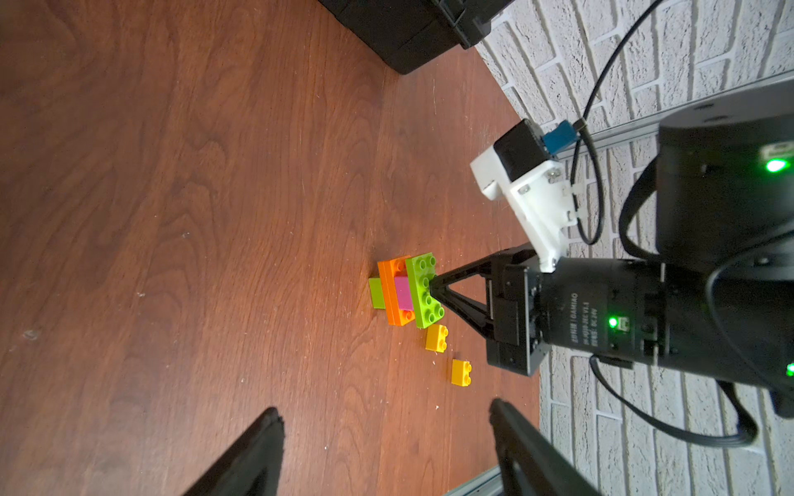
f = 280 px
Can you confirm the jaws are lined up with the green lego block at column 420, row 265 to within 2 centimeters? Answer yes or no.
no

Robot, how far forward along the gripper's axis is the green lego block at column 420, row 265 from your fingertips (cm)? Roughly is fine.
about 18 centimeters

sideways move needed to align with the pink block at column 401, row 281 (cm)? Roughly is fine.
right: 1 centimeter

